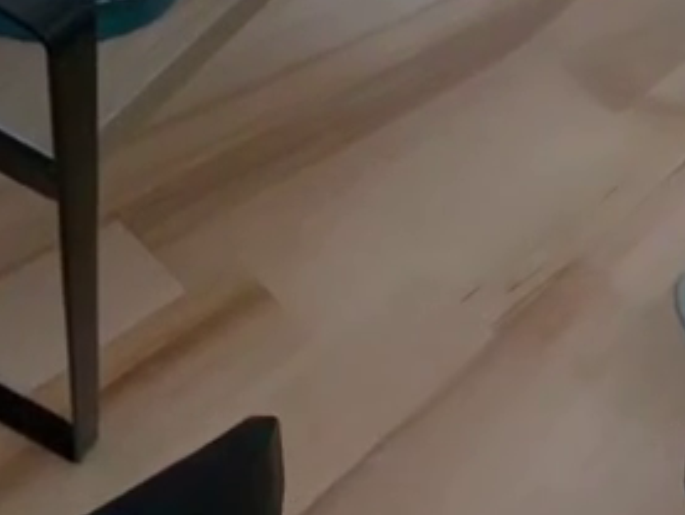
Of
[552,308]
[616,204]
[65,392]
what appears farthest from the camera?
[616,204]

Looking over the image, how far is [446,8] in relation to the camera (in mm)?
469

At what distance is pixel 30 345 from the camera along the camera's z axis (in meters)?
0.294

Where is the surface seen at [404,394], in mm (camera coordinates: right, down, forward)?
(25, 55, 318)

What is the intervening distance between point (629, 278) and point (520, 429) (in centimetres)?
11.3

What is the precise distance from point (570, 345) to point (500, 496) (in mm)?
84

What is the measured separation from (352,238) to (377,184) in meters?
0.036

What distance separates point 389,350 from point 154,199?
115mm

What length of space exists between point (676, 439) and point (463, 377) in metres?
0.103

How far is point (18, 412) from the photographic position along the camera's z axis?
27.8 cm

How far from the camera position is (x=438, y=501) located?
295 mm

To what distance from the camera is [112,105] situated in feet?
0.553

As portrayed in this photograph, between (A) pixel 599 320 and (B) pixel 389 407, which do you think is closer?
(B) pixel 389 407

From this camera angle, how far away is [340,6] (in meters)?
0.443

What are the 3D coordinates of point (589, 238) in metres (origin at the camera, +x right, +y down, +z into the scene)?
(0.125, -0.009, 0.394)

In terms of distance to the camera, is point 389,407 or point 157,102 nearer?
point 157,102

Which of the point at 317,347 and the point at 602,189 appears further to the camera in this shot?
the point at 602,189

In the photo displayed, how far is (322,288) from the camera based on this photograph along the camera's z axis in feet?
1.106

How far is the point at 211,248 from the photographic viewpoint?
0.335 meters

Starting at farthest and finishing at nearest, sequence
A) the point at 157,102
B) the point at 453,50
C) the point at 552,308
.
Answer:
1. the point at 453,50
2. the point at 552,308
3. the point at 157,102

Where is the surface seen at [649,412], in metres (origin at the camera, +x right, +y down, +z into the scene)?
(0.138, 0.069, 0.343)

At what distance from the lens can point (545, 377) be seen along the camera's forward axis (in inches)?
13.36

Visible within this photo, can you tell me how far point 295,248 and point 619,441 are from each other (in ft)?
0.531
